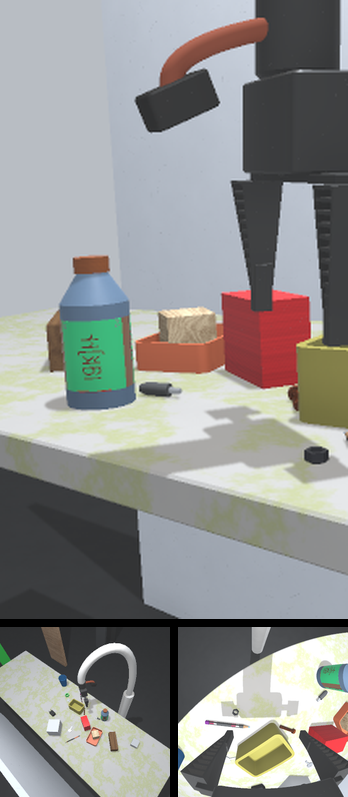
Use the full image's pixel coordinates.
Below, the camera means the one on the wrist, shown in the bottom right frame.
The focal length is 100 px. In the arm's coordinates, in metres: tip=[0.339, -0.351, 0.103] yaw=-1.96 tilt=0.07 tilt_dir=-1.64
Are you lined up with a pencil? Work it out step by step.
Pencil: at (226, 724)
Going straight down, the gripper lands at: (262, 718)
Gap right in the picture: about -0.082 m
Gap up in the picture: about -0.010 m
Picture right, in the arm's axes = (cos(yaw), sin(yaw)) = (cos(-1.96), sin(-1.96)) = (-0.379, -0.925)
Picture up, in the arm's axes = (-sin(yaw), cos(yaw)) = (0.925, -0.379)
Move = gap right * picture right + gap up * picture up = -0.082 * (-0.379, -0.925) + (-0.010) * (0.925, -0.379) = (0.022, 0.080) m
Target = tip + move = (0.339, -0.351) + (0.022, 0.080) = (0.361, -0.271) m
Distance to move = sqrt(0.022^2 + 0.080^2) = 0.083 m
Lined up (within 0.02 m)? 0.083 >= 0.02, so no
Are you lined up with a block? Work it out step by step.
Block: at (329, 736)
Going straight down, the gripper lands at: (262, 718)
Gap right in the picture: about 0.151 m
Gap up in the picture: about -0.023 m
Picture right, in the arm's axes = (cos(yaw), sin(yaw)) = (cos(-1.96), sin(-1.96)) = (-0.379, -0.925)
Picture up, in the arm's axes = (-sin(yaw), cos(yaw)) = (0.925, -0.379)
Move = gap right * picture right + gap up * picture up = 0.151 * (-0.379, -0.925) + (-0.023) * (0.925, -0.379) = (-0.079, -0.131) m
Target = tip + move = (0.339, -0.351) + (-0.079, -0.131) = (0.260, -0.482) m
Distance to move = sqrt((-0.079)^2 + (-0.131)^2) = 0.153 m
Lined up (within 0.02 m)? 0.153 >= 0.02, so no
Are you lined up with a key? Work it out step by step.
Key: at (229, 759)
Going straight down, the gripper lands at: (262, 718)
Gap right in the picture: about -0.093 m
Gap up in the picture: about -0.122 m
Picture right, in the arm's axes = (cos(yaw), sin(yaw)) = (cos(-1.96), sin(-1.96)) = (-0.379, -0.925)
Picture up, in the arm's axes = (-sin(yaw), cos(yaw)) = (0.925, -0.379)
Move = gap right * picture right + gap up * picture up = -0.093 * (-0.379, -0.925) + (-0.122) * (0.925, -0.379) = (-0.078, 0.132) m
Target = tip + move = (0.339, -0.351) + (-0.078, 0.132) = (0.261, -0.219) m
Distance to move = sqrt((-0.078)^2 + 0.132^2) = 0.153 m
Lined up (within 0.02 m)? 0.153 >= 0.02, so no
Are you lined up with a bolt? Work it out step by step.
Bolt: at (288, 729)
Going straight down, the gripper lands at: (262, 718)
Gap right in the picture: about 0.062 m
Gap up in the picture: about -0.024 m
Picture right, in the arm's axes = (cos(yaw), sin(yaw)) = (cos(-1.96), sin(-1.96)) = (-0.379, -0.925)
Picture up, in the arm's axes = (-sin(yaw), cos(yaw)) = (0.925, -0.379)
Move = gap right * picture right + gap up * picture up = 0.062 * (-0.379, -0.925) + (-0.024) * (0.925, -0.379) = (-0.046, -0.048) m
Target = tip + move = (0.339, -0.351) + (-0.046, -0.048) = (0.293, -0.399) m
Distance to move = sqrt((-0.046)^2 + (-0.048)^2) = 0.066 m
Lined up (within 0.02 m)? 0.066 >= 0.02, so no
